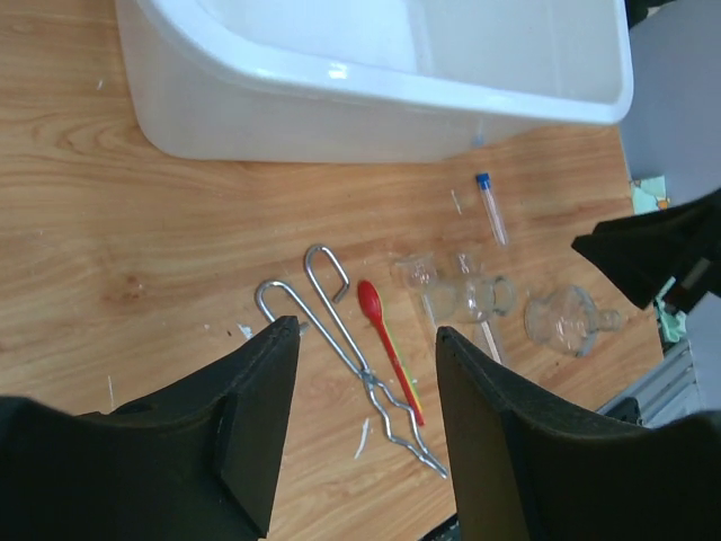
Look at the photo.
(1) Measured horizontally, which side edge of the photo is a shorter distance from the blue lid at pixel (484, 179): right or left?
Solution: Right.
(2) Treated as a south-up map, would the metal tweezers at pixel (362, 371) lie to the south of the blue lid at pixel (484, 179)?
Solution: No.
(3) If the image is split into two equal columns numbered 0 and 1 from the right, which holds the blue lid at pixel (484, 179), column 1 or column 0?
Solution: Column 0.
